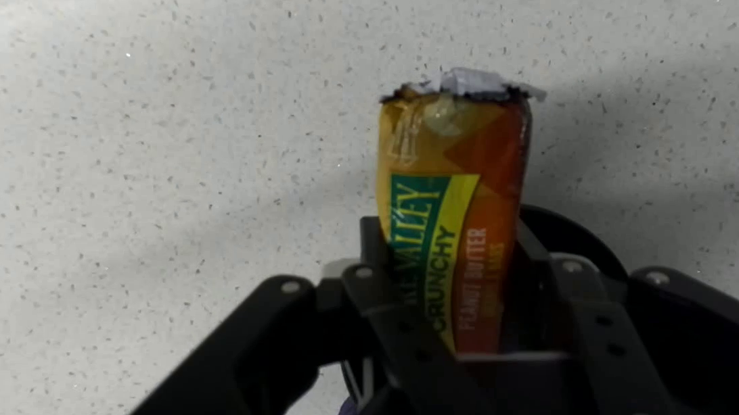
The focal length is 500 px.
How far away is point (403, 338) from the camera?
0.096 metres

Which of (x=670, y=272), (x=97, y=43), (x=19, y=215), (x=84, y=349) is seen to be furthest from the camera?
(x=84, y=349)

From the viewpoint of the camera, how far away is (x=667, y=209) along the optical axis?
257 millimetres

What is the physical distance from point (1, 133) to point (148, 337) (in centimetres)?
12.5

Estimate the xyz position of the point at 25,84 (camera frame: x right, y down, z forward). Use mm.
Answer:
(-160, -57, 224)

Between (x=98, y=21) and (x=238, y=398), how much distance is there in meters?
0.202

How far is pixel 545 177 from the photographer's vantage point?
249 millimetres

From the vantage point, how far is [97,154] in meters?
0.235

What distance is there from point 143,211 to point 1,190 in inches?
2.72

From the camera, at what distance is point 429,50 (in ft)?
0.752

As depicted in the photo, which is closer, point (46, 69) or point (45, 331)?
point (46, 69)

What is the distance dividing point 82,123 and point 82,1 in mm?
55

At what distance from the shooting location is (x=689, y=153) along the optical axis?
0.249m

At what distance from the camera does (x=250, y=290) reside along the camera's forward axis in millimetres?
259

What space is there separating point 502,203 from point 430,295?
0.114 ft

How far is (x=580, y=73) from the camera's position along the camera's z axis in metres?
0.236

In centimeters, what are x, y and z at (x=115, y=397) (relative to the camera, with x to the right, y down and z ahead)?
(-14.2, 10.6, 27.3)

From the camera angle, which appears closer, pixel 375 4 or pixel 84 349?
pixel 375 4

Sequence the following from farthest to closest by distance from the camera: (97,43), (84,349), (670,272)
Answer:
(84,349)
(97,43)
(670,272)

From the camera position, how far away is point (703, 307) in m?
0.114

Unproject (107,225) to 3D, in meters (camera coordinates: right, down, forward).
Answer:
(-0.132, 0.009, 0.245)

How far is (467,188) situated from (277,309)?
0.195 feet

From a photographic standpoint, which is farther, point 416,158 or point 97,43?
point 97,43
